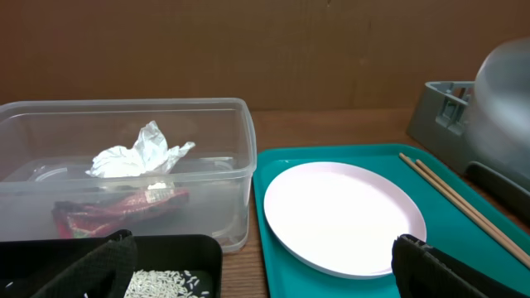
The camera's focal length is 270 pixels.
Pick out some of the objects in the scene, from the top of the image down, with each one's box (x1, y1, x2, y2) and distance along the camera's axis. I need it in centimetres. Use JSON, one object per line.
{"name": "gray dish rack", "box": [407, 81, 530, 223], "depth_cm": 47.8}
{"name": "clear plastic container", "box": [0, 99, 256, 252], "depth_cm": 38.6}
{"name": "crumpled white tissue", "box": [86, 121, 195, 178], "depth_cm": 34.5}
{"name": "teal tray", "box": [253, 144, 530, 298], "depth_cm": 33.0}
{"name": "white oval plate", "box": [264, 162, 426, 279], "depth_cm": 33.1}
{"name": "red plastic wrapper", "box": [52, 188, 189, 238], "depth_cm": 24.0}
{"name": "black tray", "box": [0, 235, 222, 298], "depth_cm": 25.7}

